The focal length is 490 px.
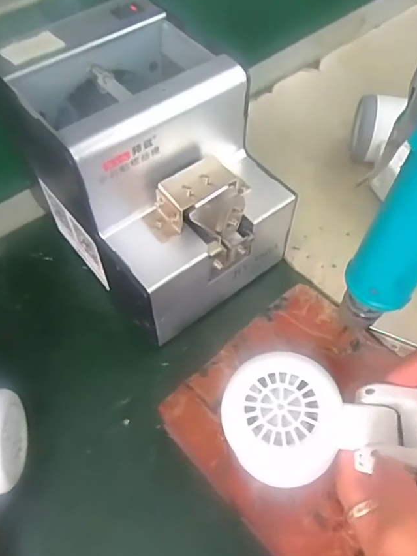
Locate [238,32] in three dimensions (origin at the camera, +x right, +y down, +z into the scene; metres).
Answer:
(0.072, -0.585, 1.141)

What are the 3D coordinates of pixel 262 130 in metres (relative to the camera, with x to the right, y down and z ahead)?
(0.052, -0.142, 0.463)

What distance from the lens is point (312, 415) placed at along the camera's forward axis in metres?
0.228

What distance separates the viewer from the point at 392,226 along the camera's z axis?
215 mm

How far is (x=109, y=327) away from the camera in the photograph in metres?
0.366

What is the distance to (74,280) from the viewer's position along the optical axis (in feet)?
1.270

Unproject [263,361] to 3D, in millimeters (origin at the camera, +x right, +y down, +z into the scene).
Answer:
(28, 42, 245)

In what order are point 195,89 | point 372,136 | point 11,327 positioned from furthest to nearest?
point 372,136 → point 11,327 → point 195,89

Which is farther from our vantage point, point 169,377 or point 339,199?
point 339,199

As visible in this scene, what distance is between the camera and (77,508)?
298 millimetres

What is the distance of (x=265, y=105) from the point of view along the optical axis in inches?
19.31

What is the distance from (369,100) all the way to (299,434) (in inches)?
12.85

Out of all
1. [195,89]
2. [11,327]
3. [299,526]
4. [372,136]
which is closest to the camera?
[299,526]

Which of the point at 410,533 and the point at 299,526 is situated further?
the point at 299,526

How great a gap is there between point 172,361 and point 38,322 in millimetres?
106

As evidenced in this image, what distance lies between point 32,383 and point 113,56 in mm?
230

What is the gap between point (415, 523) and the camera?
0.619ft

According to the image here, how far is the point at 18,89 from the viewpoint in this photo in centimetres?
29.5

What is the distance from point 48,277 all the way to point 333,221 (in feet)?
0.788

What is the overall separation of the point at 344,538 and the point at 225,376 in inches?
4.13

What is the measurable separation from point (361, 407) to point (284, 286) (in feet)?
0.495

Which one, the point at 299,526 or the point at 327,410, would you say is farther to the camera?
the point at 299,526

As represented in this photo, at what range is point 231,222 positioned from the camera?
312mm
